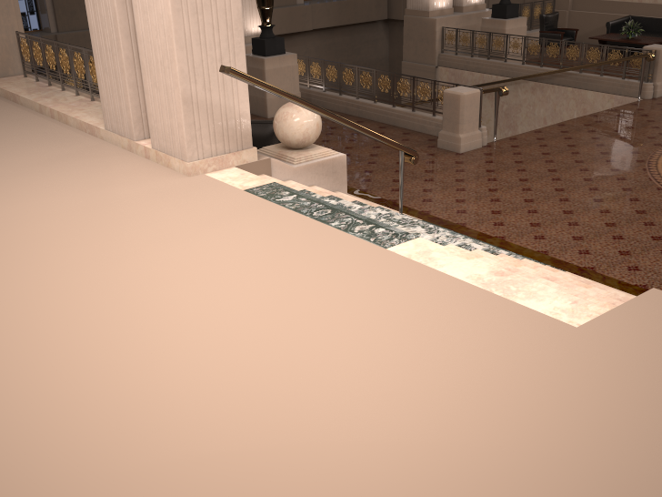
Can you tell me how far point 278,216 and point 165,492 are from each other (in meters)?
3.29

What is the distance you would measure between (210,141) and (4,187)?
187cm

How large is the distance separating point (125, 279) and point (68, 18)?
1592 cm

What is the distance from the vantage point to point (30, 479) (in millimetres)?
3324

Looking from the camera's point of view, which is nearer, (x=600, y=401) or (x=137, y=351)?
(x=600, y=401)

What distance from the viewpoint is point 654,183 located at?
9743 mm

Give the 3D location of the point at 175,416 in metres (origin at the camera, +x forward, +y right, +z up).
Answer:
(3.73, -0.73, -0.79)

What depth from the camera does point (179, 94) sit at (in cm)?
703

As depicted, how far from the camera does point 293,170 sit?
799cm

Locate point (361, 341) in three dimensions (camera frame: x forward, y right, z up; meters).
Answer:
(4.34, 0.17, -0.51)

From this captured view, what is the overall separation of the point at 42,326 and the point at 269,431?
179 cm

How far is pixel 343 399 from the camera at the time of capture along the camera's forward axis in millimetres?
3818

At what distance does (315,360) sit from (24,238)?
2.93 m

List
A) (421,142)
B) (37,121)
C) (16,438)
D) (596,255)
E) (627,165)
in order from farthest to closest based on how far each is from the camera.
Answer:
1. (421,142)
2. (627,165)
3. (37,121)
4. (596,255)
5. (16,438)

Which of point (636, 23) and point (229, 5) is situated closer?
point (229, 5)

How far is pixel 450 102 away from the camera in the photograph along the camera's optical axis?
1117cm

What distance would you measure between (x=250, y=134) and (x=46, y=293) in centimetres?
305

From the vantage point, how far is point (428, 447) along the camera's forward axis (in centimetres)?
344

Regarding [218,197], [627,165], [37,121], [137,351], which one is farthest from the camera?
[627,165]

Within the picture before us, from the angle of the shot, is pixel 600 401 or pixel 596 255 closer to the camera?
pixel 600 401

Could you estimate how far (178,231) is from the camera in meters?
6.00

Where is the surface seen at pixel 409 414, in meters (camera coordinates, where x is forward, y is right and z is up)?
(3.68, 0.37, -0.77)

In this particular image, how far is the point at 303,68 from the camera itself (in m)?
14.4
